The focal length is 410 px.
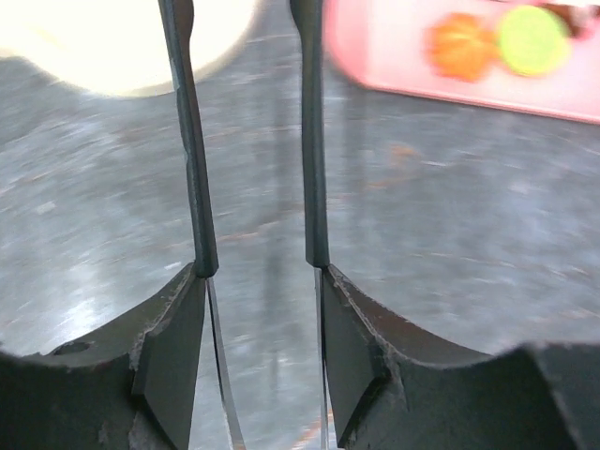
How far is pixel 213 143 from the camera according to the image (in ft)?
0.779

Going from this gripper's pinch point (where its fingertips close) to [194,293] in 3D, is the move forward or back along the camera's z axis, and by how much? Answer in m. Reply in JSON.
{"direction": "back", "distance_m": 0.031}

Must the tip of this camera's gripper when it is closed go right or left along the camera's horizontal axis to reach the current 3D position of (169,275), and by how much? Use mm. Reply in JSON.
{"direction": "left", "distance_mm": 61}

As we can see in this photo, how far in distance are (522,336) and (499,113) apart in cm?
14.0

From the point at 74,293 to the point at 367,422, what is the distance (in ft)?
0.641

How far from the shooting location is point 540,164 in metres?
0.270

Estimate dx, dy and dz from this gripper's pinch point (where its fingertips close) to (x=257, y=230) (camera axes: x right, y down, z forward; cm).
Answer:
(-1.2, -1.4, 8.8)

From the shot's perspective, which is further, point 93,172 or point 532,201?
point 532,201

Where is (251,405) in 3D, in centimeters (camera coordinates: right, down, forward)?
(-2.8, 10.2, 22.7)

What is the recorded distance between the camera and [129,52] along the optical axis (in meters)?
0.228

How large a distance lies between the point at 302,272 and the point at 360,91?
11.8 cm

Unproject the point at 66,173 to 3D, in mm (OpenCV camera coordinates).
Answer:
(-135, -29, 222)

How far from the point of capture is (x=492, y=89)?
0.266 m

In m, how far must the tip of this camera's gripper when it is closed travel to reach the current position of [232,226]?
0.091

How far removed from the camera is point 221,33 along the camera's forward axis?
0.233 m

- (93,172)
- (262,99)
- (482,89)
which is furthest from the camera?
(482,89)

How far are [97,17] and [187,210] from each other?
12.6cm

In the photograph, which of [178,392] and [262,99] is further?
[262,99]

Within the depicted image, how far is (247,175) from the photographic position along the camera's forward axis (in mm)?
239

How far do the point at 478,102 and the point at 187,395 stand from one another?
9.50 inches

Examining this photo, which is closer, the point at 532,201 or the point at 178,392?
the point at 178,392

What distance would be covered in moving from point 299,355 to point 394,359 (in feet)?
0.579

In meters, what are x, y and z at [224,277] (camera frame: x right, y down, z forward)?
(-0.044, 0.031, 0.231)

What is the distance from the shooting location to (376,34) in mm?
257

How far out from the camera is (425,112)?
0.856 ft

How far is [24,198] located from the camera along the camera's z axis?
0.217 meters

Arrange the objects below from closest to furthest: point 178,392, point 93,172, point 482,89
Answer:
1. point 178,392
2. point 93,172
3. point 482,89
